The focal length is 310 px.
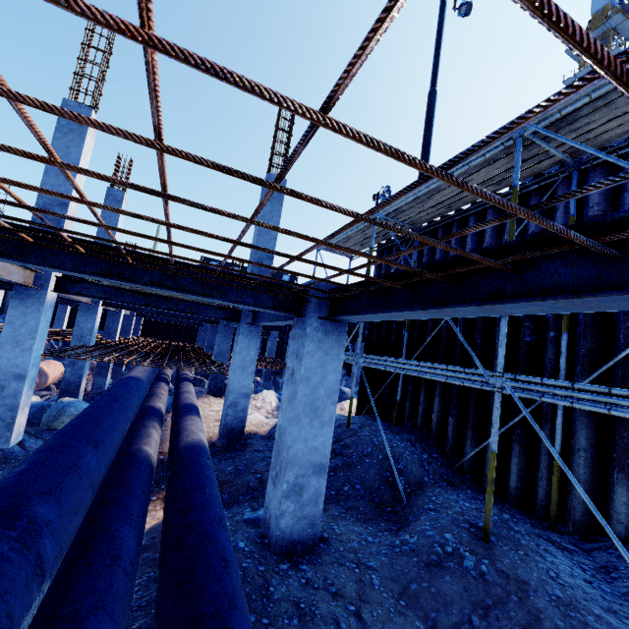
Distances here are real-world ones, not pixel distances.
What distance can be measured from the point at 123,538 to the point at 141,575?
150 centimetres

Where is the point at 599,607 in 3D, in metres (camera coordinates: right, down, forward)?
(3.01, 3.10, 3.33)

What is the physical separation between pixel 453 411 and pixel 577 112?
5.79 m

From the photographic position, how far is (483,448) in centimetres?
649

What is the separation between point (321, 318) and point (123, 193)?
11.9 m

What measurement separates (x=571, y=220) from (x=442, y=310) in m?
5.02

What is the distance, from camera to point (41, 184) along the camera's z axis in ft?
23.5

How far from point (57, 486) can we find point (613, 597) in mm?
5717

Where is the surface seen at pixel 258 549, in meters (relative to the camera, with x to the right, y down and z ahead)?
(-0.69, 2.92, 3.90)

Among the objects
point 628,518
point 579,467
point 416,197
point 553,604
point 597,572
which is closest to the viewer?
point 553,604

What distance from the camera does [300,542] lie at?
4031 mm

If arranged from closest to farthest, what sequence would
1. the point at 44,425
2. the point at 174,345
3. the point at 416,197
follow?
1. the point at 416,197
2. the point at 44,425
3. the point at 174,345

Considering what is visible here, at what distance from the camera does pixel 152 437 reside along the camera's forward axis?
18.1 ft

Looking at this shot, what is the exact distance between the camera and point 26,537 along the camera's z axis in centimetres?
175

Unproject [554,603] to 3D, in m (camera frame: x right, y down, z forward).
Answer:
(2.57, 3.10, 3.37)

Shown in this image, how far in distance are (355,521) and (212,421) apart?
6.11 meters

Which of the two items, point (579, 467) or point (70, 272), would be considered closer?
point (70, 272)

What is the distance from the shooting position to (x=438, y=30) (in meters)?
11.7

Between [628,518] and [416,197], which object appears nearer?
[628,518]

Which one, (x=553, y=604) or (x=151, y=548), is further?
(x=151, y=548)

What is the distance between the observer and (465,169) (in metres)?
6.25

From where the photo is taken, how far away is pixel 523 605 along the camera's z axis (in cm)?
335

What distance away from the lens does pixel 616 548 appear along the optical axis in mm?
4211
